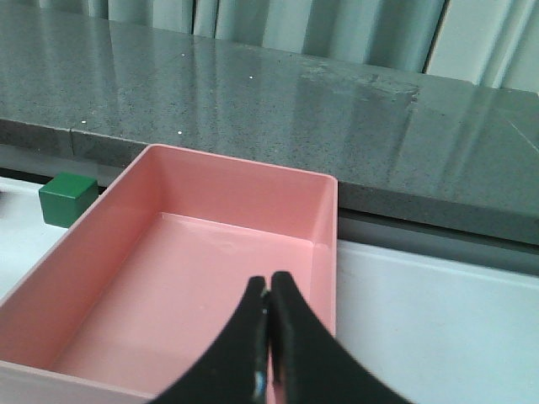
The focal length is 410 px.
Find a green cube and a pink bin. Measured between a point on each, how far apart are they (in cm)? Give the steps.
Green cube: at (68, 194), depth ≈ 50.2 cm
Pink bin: at (130, 298), depth ≈ 43.3 cm
Difference in the image plane ≈ 14.5 cm
Depth difference = 50.2 - 43.3 = 6.9 cm
Total distance = √(difference in the image plane² + depth difference²) = √(14.5² + 6.9²) = 16.1 cm
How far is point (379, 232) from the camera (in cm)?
56.4
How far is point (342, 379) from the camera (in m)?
0.07
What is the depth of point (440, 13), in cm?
100.9
